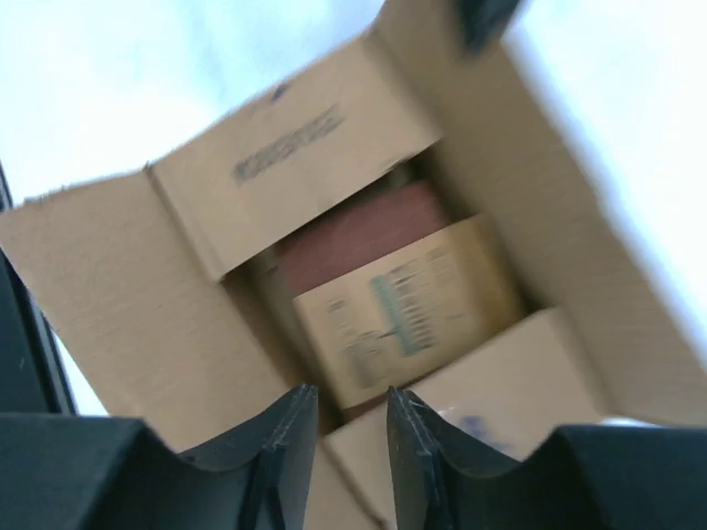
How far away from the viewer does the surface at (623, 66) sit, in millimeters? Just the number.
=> 314
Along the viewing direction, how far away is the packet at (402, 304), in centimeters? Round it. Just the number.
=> 24
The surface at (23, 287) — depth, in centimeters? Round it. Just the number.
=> 33
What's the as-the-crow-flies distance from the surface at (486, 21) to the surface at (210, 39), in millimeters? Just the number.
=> 223
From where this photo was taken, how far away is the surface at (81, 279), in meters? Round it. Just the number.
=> 0.20
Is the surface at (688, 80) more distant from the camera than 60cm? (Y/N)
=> N
